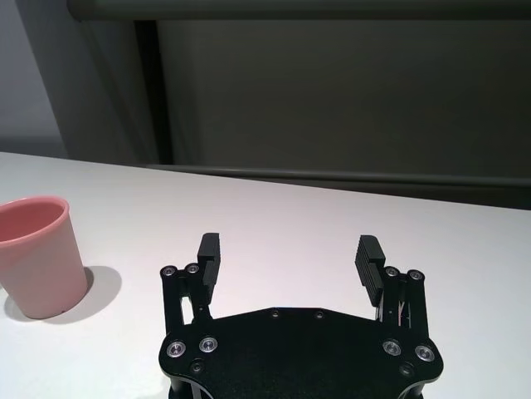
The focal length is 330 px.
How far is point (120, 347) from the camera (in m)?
0.235
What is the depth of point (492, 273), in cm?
30.7
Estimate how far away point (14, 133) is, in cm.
59.6
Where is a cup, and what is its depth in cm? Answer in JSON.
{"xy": [43, 278], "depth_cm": 23.6}
